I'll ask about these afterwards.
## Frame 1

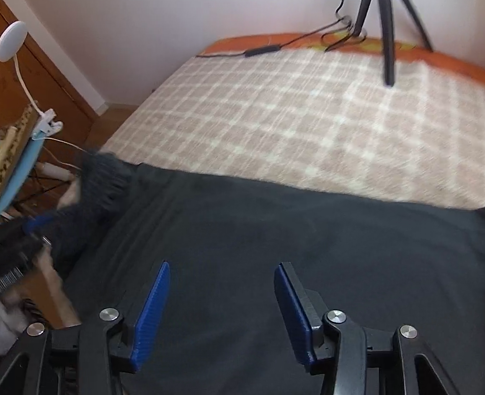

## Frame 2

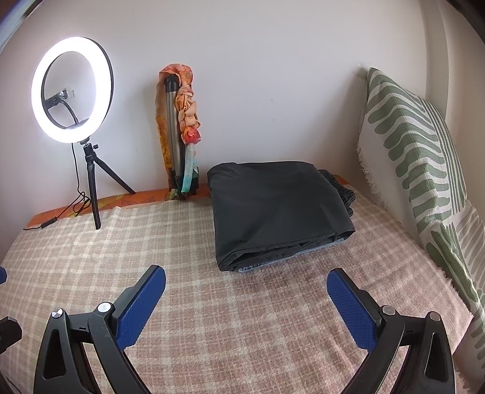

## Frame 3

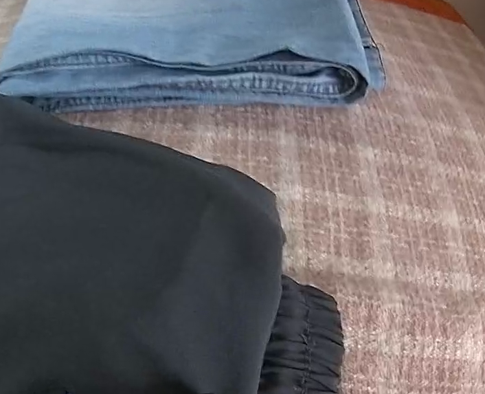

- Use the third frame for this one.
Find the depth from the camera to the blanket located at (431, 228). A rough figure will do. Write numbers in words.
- twenty-two centimetres
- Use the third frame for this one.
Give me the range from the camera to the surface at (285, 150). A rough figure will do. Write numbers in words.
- twenty-four centimetres
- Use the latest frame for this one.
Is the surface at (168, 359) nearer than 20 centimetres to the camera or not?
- yes
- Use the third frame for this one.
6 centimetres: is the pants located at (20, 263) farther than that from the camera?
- yes
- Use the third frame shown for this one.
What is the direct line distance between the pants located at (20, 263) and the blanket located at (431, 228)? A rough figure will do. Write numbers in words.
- twenty centimetres
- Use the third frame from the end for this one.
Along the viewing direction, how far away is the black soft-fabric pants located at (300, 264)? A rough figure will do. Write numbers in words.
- twenty centimetres
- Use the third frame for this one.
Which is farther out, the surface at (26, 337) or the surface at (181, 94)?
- the surface at (181, 94)
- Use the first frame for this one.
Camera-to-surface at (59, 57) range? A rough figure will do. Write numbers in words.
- one hundred centimetres
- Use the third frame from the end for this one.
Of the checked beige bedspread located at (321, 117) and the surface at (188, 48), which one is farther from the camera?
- the surface at (188, 48)
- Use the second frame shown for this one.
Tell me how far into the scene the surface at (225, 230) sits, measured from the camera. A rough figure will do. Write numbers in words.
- twenty-nine centimetres
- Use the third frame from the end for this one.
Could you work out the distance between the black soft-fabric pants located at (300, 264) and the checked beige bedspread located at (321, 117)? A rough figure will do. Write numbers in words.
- seventeen centimetres
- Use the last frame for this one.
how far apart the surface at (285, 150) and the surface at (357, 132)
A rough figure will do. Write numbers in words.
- five centimetres
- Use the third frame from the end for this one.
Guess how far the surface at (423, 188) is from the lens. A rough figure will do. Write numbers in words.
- nineteen centimetres
